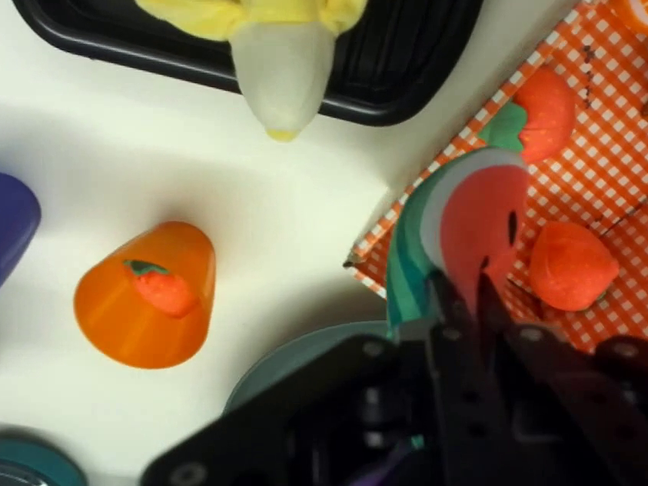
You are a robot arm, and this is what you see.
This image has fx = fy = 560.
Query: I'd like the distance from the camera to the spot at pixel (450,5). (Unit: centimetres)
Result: Roughly 30 centimetres from the viewpoint.
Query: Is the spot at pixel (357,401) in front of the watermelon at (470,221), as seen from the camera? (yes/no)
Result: yes
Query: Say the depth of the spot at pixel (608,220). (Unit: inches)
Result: I'd estimate 15 inches.
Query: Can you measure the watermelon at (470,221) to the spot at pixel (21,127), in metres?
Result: approx 0.33 metres
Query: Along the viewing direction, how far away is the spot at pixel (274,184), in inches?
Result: The camera is 15 inches from the spot at pixel (274,184).
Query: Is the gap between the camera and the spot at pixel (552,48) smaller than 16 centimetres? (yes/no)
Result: no
